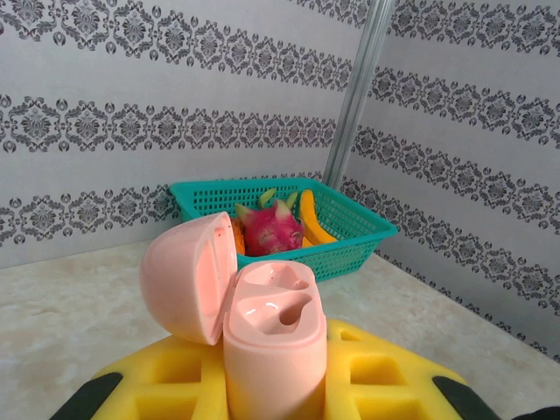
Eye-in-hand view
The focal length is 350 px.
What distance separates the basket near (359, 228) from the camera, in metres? 0.685 m
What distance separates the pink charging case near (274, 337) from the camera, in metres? 0.061 m
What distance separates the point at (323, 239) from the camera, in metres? 0.636 m
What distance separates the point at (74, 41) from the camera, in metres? 0.424 m
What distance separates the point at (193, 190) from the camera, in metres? 0.625 m
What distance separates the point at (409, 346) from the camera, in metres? 0.504 m
